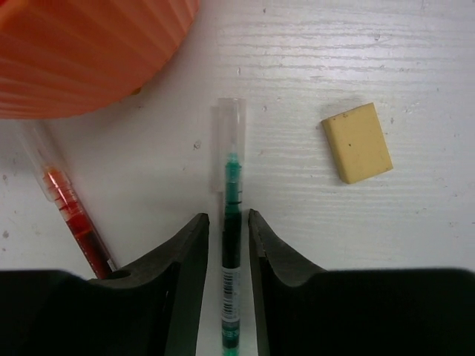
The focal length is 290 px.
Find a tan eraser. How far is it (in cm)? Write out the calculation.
Location: (356, 143)
Edge pixels: (346, 111), (369, 177)
Size in pixels = √((369 - 346)² + (177 - 111)²) = 70 px
Real size ≈ 3.2 cm
Depth = focal length · real size / size in pixels = 290 · 3.2 / 70 = 13.3 cm
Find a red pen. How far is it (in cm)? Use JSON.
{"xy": [70, 211], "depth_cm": 14.5}
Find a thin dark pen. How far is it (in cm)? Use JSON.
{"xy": [231, 223], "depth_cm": 14.5}
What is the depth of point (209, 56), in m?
0.14
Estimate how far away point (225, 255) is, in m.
0.15
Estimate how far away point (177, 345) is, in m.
0.08
